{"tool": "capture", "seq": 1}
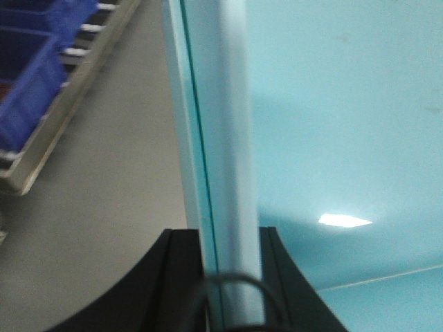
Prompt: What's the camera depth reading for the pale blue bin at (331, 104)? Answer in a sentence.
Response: The pale blue bin at (331, 104) has a depth from the camera of 19.0 centimetres.

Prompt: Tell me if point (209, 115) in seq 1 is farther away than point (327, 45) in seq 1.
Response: no

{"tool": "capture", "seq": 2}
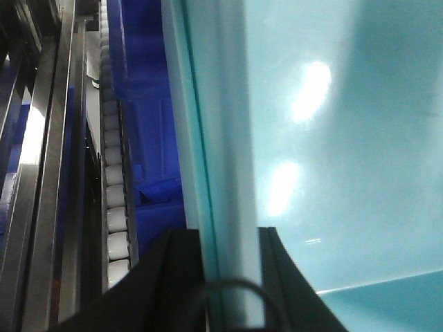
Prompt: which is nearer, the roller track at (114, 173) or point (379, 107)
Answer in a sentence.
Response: When the roller track at (114, 173) and point (379, 107) are compared by distance to the camera, the closer is point (379, 107).

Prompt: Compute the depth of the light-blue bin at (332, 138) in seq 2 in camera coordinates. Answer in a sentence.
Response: From where the picture was taken, the light-blue bin at (332, 138) in seq 2 is about 20.8 centimetres away.

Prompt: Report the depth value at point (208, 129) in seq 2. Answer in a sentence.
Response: The depth of point (208, 129) in seq 2 is 9.5 centimetres.

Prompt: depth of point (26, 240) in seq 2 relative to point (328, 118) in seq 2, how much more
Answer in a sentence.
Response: Along the optical axis, point (26, 240) in seq 2 is offset behind point (328, 118) in seq 2 by 16.7 centimetres.

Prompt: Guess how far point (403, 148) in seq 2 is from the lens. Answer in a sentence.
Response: The image puts point (403, 148) in seq 2 at a depth of 21.9 centimetres.

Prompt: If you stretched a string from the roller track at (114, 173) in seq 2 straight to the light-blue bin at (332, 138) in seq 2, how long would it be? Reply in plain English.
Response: Straight-line distance, the roller track at (114, 173) in seq 2 to the light-blue bin at (332, 138) in seq 2: 34.5 centimetres.

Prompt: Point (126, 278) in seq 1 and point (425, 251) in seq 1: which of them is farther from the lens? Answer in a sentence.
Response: Of the two, point (126, 278) in seq 1 and point (425, 251) in seq 1, the farther is point (425, 251) in seq 1.

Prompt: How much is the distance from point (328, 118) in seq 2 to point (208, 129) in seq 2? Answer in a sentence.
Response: Point (328, 118) in seq 2 and point (208, 129) in seq 2 sit about 13.2 centimetres from each other.

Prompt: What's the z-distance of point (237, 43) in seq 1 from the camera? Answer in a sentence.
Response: Point (237, 43) in seq 1 has a depth from the camera of 6.3 centimetres.

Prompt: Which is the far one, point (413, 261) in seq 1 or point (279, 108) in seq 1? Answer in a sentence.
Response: Of point (413, 261) in seq 1 and point (279, 108) in seq 1, the more distant from the viewpoint is point (413, 261) in seq 1.

